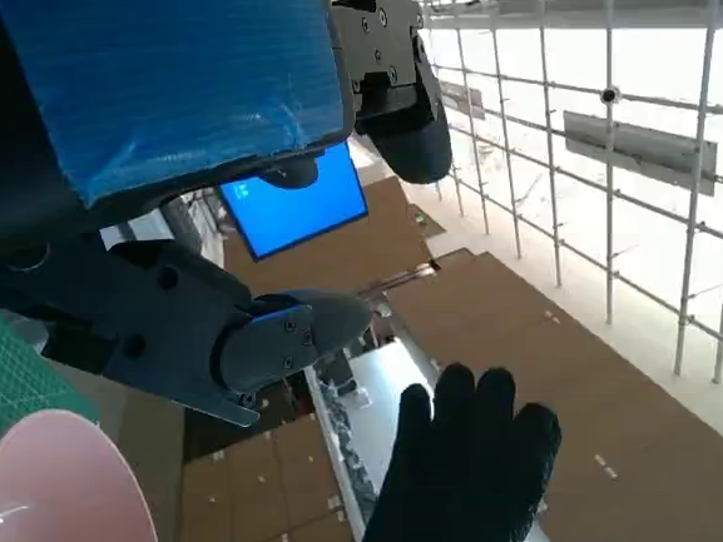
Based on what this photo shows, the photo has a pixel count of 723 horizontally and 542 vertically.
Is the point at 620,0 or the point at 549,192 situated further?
the point at 549,192

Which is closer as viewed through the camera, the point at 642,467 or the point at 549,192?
the point at 642,467

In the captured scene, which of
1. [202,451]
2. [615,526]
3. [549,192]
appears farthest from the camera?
[549,192]

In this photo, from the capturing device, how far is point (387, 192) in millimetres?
3072

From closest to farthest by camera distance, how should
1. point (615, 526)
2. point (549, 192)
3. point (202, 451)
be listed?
point (615, 526), point (202, 451), point (549, 192)

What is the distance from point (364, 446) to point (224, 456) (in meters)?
0.739

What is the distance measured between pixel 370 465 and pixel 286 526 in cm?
57.7

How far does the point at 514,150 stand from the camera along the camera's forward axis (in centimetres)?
419.2

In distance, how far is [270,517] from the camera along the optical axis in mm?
2186

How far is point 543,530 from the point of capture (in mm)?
1905

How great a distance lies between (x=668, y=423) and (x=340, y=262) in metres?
1.858

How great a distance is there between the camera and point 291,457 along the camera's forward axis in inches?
96.44

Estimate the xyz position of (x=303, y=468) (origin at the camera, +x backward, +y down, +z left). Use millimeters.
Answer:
(-2375, 965, 281)

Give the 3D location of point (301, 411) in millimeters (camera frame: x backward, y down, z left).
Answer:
(-2716, 779, 334)

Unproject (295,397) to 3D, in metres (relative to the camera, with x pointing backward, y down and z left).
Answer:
(-2.837, 0.734, 0.385)

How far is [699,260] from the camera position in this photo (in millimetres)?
2823

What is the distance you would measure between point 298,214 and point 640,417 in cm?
188.2

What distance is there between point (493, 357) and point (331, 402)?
3.209 ft

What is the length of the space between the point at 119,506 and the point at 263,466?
2.290m

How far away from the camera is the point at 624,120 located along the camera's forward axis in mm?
3049

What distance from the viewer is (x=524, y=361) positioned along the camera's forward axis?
2.717 m

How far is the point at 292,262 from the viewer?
115.35 inches

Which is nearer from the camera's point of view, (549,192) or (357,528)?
(357,528)
